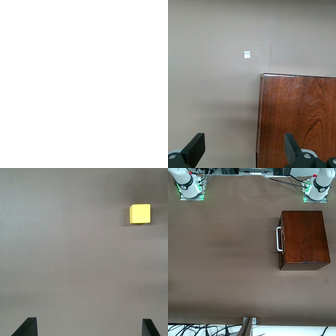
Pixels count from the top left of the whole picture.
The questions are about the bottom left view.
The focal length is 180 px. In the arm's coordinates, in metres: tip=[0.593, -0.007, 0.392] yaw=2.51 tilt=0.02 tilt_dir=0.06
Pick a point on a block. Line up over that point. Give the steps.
Block: pixel (139, 214)
Going straight down, the gripper lands at: (100, 261)
Offset right in the image ≈ 0.110 m
Offset up in the image ≈ 0.136 m
Image right, in the arm's axes = (cos(yaw), sin(yaw)) = (cos(2.51), sin(2.51)) = (-0.807, 0.590)
Image up, in the arm's axes = (-sin(yaw), cos(yaw)) = (-0.590, -0.807)
Move = offset right × image right + offset up × image up = 0.110 × (-0.807, 0.590) + 0.136 × (-0.590, -0.807) = (-0.169, -0.045) m
Goal = tip + move = (0.593, -0.007) + (-0.169, -0.045) = (0.424, -0.052) m
Length of the move = √((-0.169)² + (-0.045)²) = 0.175 m
Lined up to begin with (within 0.02 m)? 0.175 ≥ 0.02, so no
